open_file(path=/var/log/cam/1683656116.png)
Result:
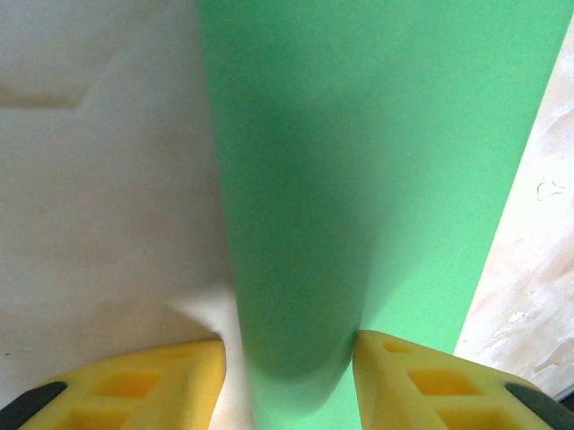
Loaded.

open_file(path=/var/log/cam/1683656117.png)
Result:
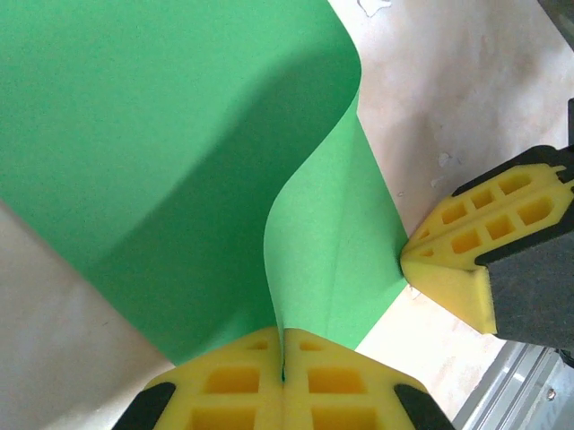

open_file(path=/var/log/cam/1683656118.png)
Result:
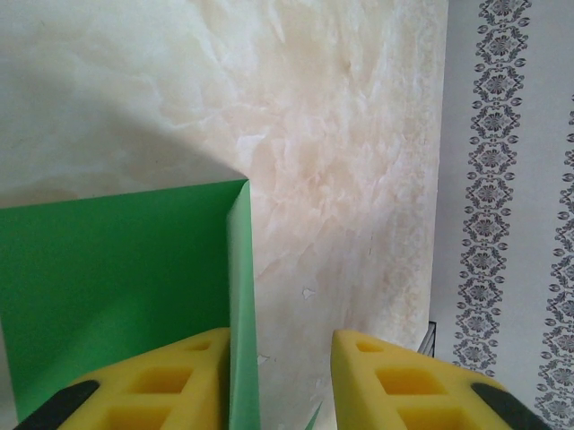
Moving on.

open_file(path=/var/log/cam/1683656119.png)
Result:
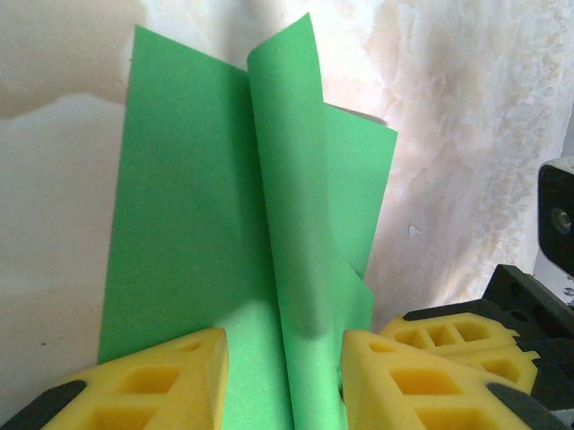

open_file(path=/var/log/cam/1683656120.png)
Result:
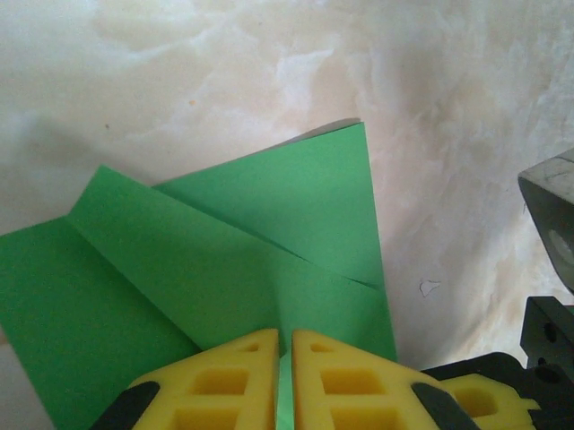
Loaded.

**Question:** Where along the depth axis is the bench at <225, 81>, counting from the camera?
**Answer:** 78 millimeters

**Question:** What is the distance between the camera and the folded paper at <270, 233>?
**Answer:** 90 millimeters

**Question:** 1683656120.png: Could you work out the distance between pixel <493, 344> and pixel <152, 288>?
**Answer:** 211 millimeters

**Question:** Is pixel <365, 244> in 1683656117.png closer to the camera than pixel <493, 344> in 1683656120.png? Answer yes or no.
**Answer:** Yes

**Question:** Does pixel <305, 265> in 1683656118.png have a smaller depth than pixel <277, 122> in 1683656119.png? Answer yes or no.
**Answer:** No

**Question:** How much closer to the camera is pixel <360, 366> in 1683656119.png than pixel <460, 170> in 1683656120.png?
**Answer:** 80 millimeters

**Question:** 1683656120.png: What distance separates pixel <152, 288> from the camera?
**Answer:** 73 millimeters

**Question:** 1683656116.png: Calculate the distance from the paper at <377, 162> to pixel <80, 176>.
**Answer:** 57 millimeters

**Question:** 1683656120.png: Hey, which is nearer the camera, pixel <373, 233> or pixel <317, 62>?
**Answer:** Pixel <317, 62>

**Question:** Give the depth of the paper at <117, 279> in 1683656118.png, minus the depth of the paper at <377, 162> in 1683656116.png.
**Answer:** 30 millimeters

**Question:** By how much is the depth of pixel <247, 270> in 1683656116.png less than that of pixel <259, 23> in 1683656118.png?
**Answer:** 79 millimeters

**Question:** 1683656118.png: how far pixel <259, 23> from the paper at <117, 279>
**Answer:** 124 millimeters

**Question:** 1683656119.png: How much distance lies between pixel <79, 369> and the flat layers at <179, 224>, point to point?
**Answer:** 35 millimeters

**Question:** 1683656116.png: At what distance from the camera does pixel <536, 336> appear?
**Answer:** 186 millimeters

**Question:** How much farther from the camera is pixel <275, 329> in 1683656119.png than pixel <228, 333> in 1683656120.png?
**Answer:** 24 millimeters

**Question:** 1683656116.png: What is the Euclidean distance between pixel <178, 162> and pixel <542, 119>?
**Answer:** 97 millimeters

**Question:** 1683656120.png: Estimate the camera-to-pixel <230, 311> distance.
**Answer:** 86 millimeters

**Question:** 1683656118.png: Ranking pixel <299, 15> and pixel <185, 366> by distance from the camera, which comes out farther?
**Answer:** Pixel <299, 15>

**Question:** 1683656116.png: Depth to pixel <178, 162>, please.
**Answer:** 60 millimeters

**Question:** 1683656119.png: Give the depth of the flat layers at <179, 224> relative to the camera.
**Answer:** 80 millimeters

